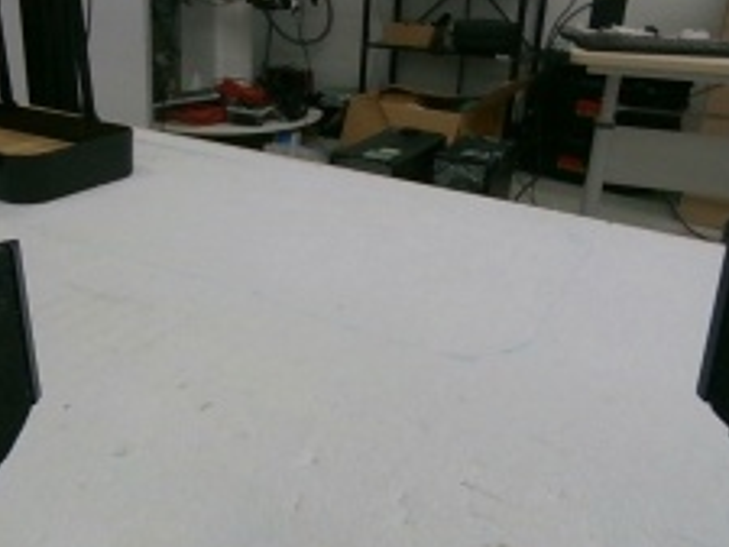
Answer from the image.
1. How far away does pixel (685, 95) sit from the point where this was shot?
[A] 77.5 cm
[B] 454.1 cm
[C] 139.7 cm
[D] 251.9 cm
[D]
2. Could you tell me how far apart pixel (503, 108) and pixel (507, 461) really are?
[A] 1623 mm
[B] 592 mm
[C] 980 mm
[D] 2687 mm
[D]
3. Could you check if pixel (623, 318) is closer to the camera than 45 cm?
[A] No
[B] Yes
[B]
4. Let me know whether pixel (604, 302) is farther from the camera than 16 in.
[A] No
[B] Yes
[A]
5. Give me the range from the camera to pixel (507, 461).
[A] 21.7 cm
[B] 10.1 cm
[A]
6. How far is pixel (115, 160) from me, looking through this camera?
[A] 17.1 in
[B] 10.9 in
[A]
